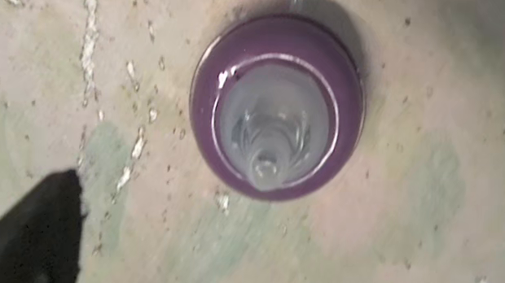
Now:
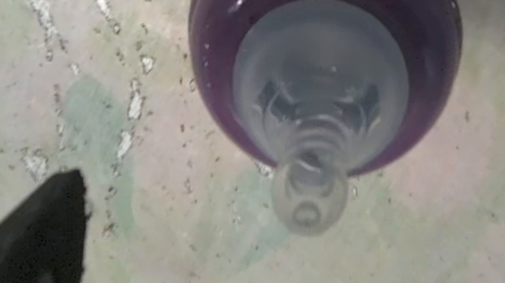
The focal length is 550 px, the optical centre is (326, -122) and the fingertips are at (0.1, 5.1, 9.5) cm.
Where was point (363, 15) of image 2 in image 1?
[308, 79]
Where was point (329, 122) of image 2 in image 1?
[279, 143]
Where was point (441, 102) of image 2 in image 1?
[351, 151]
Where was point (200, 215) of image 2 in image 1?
[169, 242]
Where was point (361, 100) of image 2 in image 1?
[300, 137]
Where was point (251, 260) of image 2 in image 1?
out of view
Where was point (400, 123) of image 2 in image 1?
[323, 159]
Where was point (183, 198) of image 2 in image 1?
[159, 226]
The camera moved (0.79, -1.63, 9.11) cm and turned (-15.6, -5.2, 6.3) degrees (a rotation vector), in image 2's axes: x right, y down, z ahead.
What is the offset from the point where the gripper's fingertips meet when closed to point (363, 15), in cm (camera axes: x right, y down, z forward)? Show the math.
Match in image 1: (308, 79)
Lens distortion: small, but non-square pixels can throw off triangulation
Depth by eye ≈ 12.0 cm
Right of the camera ≈ 0.8 cm
Down from the camera ≈ 2.8 cm
From the fingertips = (right, down, depth) - fingertips = (0.8, 2.8, 12.0) - (0.1, 5.1, 9.5) = (0.7, -2.3, 2.5) cm
Between the fingers? no
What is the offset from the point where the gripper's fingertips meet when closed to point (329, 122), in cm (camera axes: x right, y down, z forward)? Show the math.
Match in image 1: (279, 143)
Lens distortion: small
Corrected for the turn = (279, 143) rotated by (15.6, 5.2, -6.3) degrees = (350, -23)
Parallax in y = -23 - 122 = -145 px
Pixels from centre = -23 - (-122) = 99 px
Depth = (focal length × move down - pixels from centre × move ahead) / parallax = (550 × (-1.63) - 99 × 9.11) / (-145) = (-896.5 - 901.89) / (-145) = -1798.39 / (-145) = 12.4 cm
Right of the camera ≈ 0.1 cm
Down from the camera ≈ 5.1 cm
From the fingertips = (right, down, depth) - fingertips = (0.1, 5.1, 12.4) - (0.1, 5.1, 9.5) = (0.0, 0.0, 2.9) cm
Between the fingers? no
